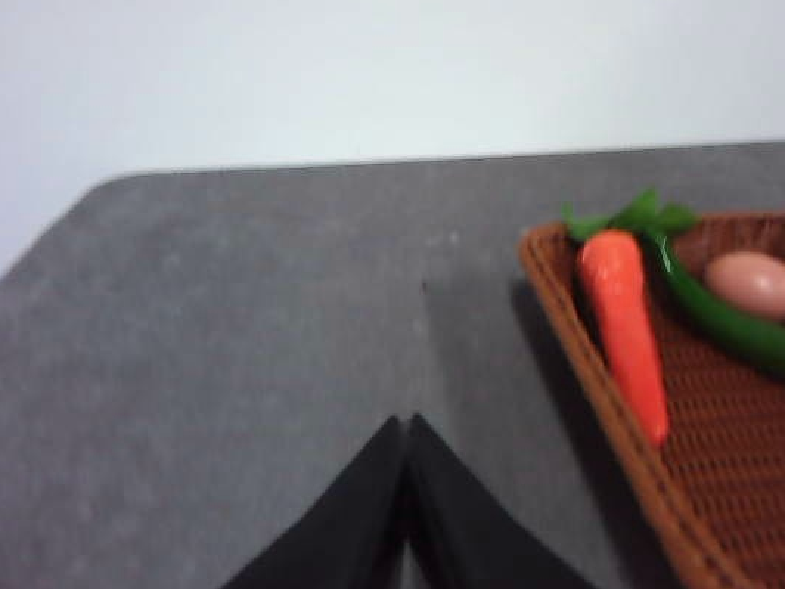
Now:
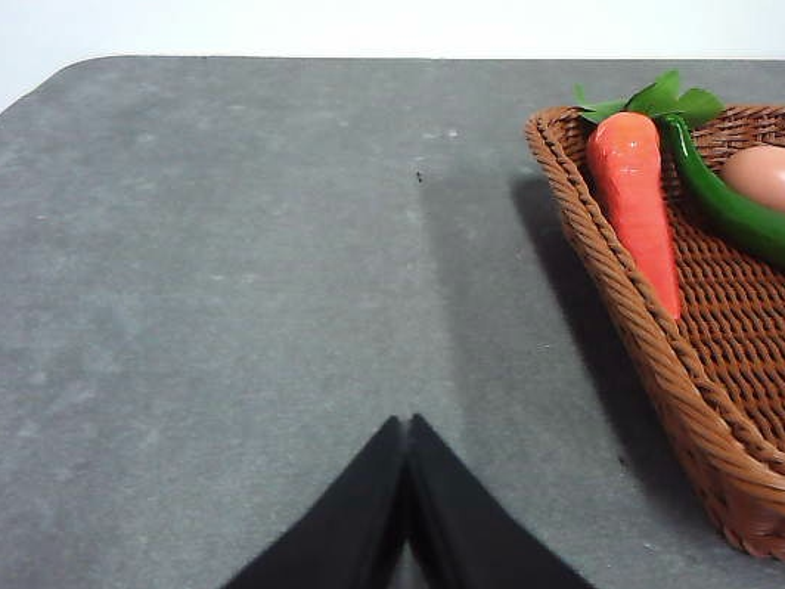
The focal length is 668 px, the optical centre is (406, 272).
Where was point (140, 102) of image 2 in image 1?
[164, 221]
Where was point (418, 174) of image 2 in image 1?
[423, 283]
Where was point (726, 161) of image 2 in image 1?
[707, 266]
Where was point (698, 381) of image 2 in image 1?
[675, 512]
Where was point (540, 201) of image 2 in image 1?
[536, 310]
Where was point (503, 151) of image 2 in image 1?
[502, 254]
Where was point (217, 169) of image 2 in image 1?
[238, 287]
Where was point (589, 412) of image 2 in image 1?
[589, 526]
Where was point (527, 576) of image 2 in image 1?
on the gripper
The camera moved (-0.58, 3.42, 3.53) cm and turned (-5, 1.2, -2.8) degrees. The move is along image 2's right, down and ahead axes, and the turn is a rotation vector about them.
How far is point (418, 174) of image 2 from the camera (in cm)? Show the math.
Match in image 1: (423, 283)
Lens distortion: small
With the camera's turn undone = (423, 283) rotated by (5, -1.2, 2.8) degrees = (410, 225)
Disparity in y = 225 - 174 = 51 px
Pixels from centre = 225 - 272 = -47 px
Depth = (focal length * move down - pixels from centre * move ahead) / disparity = (668 * 3.42 - (-47) * 3.53) / 51 = (2284.56 - (-165.91)) / 51 = 2450.47 / 51 = 48.0 cm
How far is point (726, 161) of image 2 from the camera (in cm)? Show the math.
Match in image 1: (707, 266)
Lens distortion: small
With the camera's turn undone = (707, 266) rotated by (5, -1.2, 2.8) degrees = (693, 222)
Disparity in y = 222 - 161 = 61 px
Pixels from centre = 222 - 272 = -50 px
Depth = (focal length * move down - pixels from centre * move ahead) / disparity = (668 * 3.42 - (-50) * 3.53) / 61 = (2284.56 - (-176.5)) / 61 = 2461.06 / 61 = 40.3 cm
